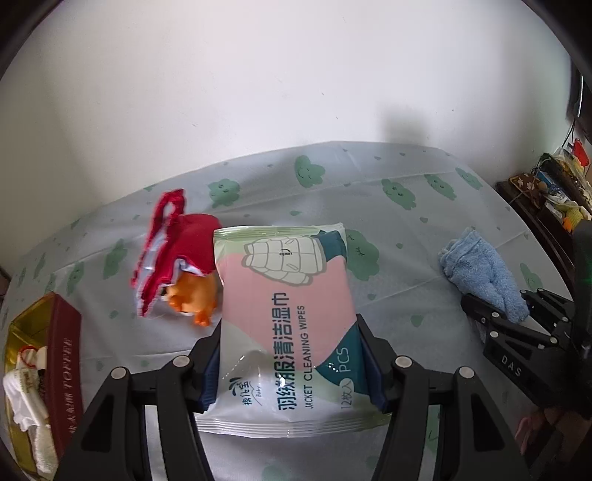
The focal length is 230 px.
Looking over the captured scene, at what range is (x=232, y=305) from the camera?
0.103 metres

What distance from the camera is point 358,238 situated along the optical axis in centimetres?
23.3

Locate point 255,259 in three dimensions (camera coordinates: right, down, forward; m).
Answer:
(-0.020, 0.003, 0.123)

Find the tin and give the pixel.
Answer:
(64,355)

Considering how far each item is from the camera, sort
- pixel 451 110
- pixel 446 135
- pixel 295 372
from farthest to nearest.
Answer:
pixel 446 135, pixel 451 110, pixel 295 372

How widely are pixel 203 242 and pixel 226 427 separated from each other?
0.116m

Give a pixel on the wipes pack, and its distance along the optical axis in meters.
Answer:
[287,315], 0.099 meters

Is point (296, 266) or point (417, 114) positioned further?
point (417, 114)

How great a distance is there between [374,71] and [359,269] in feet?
1.080

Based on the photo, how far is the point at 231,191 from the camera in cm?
30.3

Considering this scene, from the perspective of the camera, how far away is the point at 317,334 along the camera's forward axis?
0.304ft

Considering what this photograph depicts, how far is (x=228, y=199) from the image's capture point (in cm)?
29.3

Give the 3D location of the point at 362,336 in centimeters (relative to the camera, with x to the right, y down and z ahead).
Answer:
(3.1, 3.6, 9.4)

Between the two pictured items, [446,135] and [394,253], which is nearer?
[394,253]

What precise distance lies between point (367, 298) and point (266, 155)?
27.3 centimetres

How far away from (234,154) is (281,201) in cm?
14.1

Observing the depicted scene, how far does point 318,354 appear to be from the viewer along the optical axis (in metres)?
0.086

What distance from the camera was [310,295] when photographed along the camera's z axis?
4.24 inches

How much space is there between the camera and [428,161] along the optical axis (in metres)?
0.340
